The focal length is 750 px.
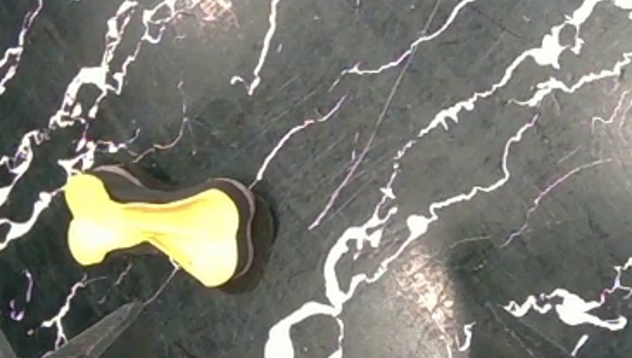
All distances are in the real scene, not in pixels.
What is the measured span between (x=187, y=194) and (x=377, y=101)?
0.074 meters

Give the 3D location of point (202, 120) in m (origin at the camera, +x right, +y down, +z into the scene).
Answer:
(-0.043, -0.022, 0.287)

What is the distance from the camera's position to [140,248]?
291mm

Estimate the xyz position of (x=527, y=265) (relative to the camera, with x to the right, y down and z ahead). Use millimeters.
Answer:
(67, 27, 236)

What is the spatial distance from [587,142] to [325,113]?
0.291ft

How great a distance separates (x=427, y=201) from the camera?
0.820 ft

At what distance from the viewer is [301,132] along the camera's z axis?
0.885ft

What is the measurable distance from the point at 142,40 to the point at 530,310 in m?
0.179

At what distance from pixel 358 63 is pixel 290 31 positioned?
29mm

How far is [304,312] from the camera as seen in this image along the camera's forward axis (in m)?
0.266

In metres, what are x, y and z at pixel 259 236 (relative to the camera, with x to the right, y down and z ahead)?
(-0.020, 0.021, 0.272)

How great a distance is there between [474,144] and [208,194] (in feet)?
0.296

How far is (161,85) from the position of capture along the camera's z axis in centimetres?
29.5

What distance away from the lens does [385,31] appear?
259 millimetres

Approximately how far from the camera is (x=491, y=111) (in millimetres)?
243

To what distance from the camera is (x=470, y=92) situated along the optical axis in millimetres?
246

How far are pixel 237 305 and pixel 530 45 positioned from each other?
0.450 ft

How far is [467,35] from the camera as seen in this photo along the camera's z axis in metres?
0.248
